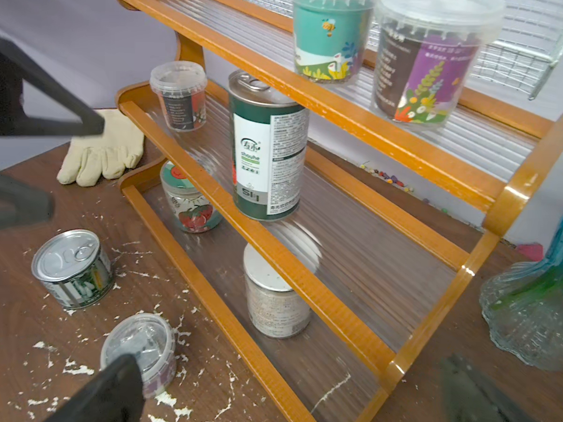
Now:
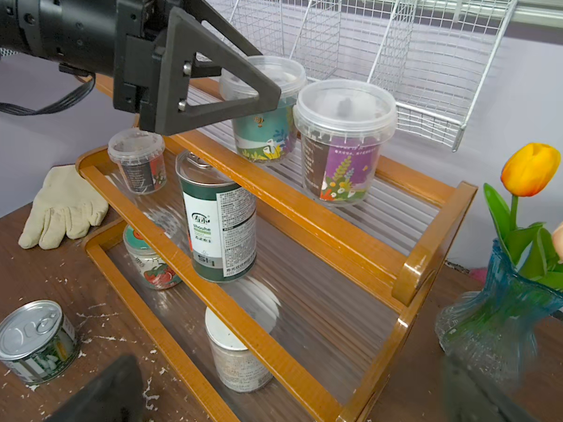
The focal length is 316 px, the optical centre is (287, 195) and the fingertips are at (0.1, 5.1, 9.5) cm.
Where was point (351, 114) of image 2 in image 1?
[450, 7]
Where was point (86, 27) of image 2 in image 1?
out of view
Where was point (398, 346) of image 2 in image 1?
[459, 296]
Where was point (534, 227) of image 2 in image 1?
out of view
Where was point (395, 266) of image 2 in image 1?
[493, 189]
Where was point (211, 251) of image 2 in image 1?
[257, 184]
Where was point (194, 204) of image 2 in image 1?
[246, 128]
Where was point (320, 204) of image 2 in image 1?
[394, 125]
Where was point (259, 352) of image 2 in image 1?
[304, 290]
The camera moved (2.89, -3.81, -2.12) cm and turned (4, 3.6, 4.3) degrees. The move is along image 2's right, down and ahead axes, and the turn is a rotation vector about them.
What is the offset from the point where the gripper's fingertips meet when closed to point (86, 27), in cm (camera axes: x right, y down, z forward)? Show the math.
Match in image 1: out of view, so can't triangulate
Estimated depth ≈ 17.0 cm
Right of the camera ≈ -10.9 cm
Down from the camera ≈ -8.4 cm
Offset = (right, down, depth) − fingertips = (-10.9, -8.4, 17.0) − (0.1, 5.1, 9.5) = (-11.0, -13.5, 7.5) cm
Between the fingers? no
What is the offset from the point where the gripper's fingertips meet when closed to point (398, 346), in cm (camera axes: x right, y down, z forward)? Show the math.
Match in image 1: (459, 296)
Lens distortion: small
With the camera's turn undone = (459, 296) rotated by (-4, -3.6, -4.3) degrees = (445, 305)
Shift in x = 445 − 398 = 47 px
Pixels from centre = 445 − 287 = 158 px
Depth = (focal length × move right − pixels from centre × move ahead) / shift = (316 × 2.89 − 158 × (-2.12)) / 47 = (913.24 − (-334.96)) / 47 = 1248.2 / 47 = 26.6 cm
Right of the camera ≈ 9.3 cm
Down from the camera ≈ 11.9 cm
Offset = (right, down, depth) − fingertips = (9.3, 11.9, 26.6) − (0.1, 5.1, 9.5) = (9.2, 6.8, 17.1) cm
Between the fingers? no
